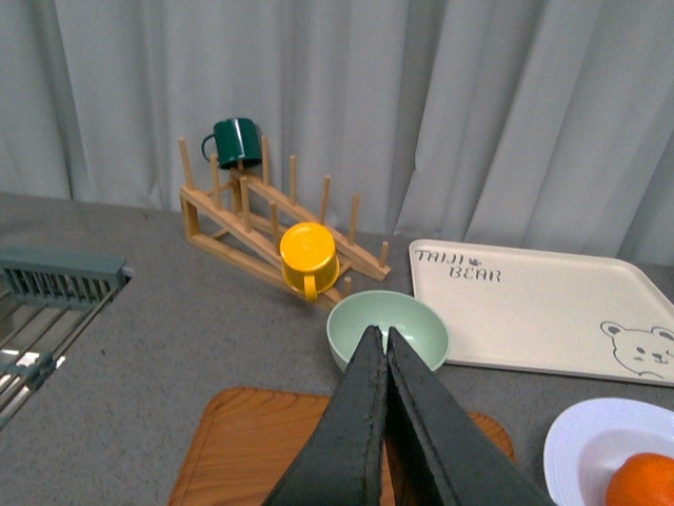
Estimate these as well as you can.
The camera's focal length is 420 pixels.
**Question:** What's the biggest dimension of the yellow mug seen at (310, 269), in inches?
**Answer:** approximately 3.7 in

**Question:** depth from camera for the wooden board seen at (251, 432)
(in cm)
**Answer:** approximately 40.0 cm

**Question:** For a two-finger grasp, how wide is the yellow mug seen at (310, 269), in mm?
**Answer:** approximately 66 mm

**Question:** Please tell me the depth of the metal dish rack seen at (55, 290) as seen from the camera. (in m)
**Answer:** approximately 0.638 m

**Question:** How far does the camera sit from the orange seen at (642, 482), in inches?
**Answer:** approximately 13.2 in

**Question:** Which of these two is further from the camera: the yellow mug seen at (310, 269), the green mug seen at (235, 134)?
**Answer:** the green mug

